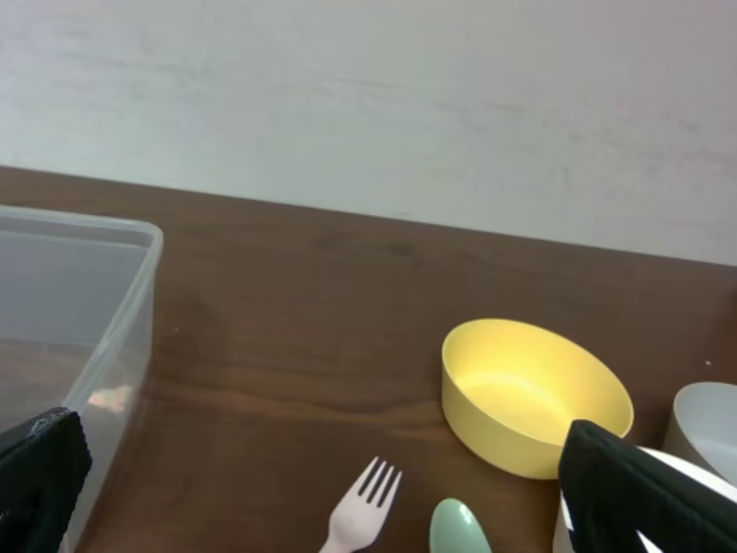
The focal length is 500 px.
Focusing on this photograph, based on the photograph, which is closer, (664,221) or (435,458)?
(435,458)

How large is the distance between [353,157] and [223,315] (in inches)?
10.61

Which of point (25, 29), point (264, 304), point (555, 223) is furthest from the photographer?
point (555, 223)

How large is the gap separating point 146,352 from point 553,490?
27.6 cm

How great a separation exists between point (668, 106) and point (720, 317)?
0.768 ft

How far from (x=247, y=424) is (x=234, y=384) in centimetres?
3.7

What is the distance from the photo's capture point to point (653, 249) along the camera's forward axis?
26.53 inches

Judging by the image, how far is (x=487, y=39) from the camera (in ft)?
1.733

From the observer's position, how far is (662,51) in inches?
21.62

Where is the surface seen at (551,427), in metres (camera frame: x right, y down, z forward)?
(0.128, 0.106, 0.364)

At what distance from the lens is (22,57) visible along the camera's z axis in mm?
497

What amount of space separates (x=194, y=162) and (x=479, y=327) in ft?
1.270

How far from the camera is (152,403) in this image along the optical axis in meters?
0.310

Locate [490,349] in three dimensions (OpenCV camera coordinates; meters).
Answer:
(0.091, 0.055, 0.390)

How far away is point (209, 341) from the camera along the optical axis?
0.371m

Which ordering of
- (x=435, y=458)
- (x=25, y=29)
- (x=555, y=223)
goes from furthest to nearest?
(x=555, y=223) → (x=25, y=29) → (x=435, y=458)

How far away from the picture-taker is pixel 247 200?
1.974 ft

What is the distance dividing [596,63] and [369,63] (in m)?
0.240

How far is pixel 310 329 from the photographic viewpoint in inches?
16.13

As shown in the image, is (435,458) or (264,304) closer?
(435,458)

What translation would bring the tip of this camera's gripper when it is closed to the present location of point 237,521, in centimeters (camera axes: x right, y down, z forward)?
(-5.9, 9.5, 16.2)

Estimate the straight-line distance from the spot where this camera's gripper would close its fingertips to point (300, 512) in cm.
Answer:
20.1

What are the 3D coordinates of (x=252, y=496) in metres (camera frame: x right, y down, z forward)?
(-0.064, 0.122, 0.270)

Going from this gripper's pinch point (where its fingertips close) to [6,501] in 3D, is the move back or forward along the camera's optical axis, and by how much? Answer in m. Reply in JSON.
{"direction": "back", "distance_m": 0.025}

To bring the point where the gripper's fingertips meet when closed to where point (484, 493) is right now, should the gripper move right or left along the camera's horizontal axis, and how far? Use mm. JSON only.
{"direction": "right", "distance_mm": 79}

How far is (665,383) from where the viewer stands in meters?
0.441

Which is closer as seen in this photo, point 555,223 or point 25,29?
point 25,29
